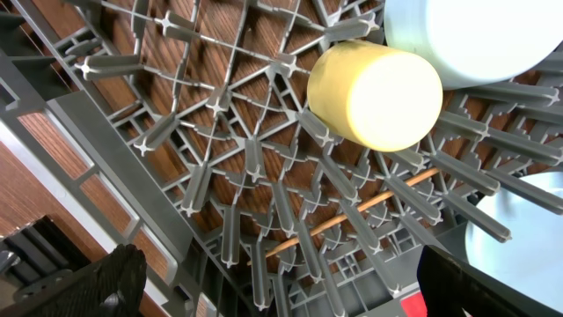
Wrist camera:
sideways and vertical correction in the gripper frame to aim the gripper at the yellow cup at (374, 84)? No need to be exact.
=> 5 cm right / 4 cm up
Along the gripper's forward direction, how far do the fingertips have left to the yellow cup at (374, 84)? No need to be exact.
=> 9 cm
